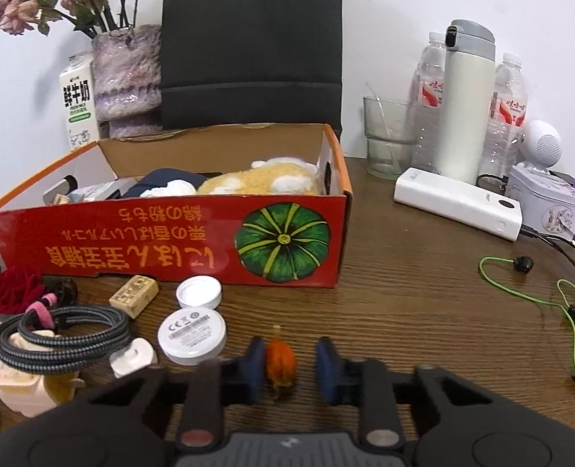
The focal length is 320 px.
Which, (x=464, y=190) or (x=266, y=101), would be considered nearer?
(x=464, y=190)

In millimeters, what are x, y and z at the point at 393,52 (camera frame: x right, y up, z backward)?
(164, 293, -424)

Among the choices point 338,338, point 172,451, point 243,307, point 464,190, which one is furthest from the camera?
point 464,190

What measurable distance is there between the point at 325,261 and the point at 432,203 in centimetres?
18.3

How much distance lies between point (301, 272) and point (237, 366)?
4.70 inches

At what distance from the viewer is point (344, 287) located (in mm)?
220

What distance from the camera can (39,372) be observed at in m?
0.107

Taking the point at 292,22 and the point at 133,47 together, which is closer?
the point at 292,22

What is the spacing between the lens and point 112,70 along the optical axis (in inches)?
14.95

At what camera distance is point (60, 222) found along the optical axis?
0.637 ft

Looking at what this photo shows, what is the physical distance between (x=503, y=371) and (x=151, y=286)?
23.9 centimetres

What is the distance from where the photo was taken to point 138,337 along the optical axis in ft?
0.577

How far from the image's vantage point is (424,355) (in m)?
0.165

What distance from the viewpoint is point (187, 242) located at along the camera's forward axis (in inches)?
7.90

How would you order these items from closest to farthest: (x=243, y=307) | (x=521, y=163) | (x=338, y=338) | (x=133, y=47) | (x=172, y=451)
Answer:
(x=172, y=451) → (x=338, y=338) → (x=243, y=307) → (x=133, y=47) → (x=521, y=163)

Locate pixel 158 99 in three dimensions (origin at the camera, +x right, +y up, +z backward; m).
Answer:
(-0.200, 0.213, -0.435)

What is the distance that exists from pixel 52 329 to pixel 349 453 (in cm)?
21.4

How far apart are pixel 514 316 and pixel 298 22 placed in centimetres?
38.9

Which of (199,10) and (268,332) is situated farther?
(199,10)

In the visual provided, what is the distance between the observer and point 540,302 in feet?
0.645

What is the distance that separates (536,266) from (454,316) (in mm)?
142

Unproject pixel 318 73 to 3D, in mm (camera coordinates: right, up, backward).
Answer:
(38, 202, -361)

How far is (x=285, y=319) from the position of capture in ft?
0.630
